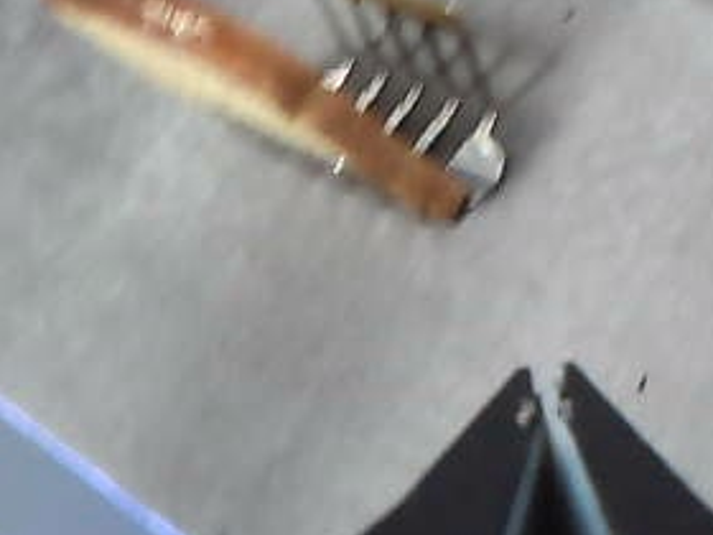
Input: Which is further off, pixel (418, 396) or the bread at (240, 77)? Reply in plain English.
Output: Pixel (418, 396) is the farther one.
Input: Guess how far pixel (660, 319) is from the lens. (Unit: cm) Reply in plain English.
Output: Approximately 39.2 centimetres.
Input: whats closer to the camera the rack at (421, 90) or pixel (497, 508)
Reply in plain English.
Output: That's pixel (497, 508).
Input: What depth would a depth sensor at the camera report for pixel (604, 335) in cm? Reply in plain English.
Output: 39.8 centimetres.
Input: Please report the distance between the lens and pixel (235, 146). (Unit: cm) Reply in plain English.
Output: The camera is 49.8 centimetres from pixel (235, 146).
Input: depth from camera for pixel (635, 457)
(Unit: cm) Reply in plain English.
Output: Approximately 10.4 centimetres.
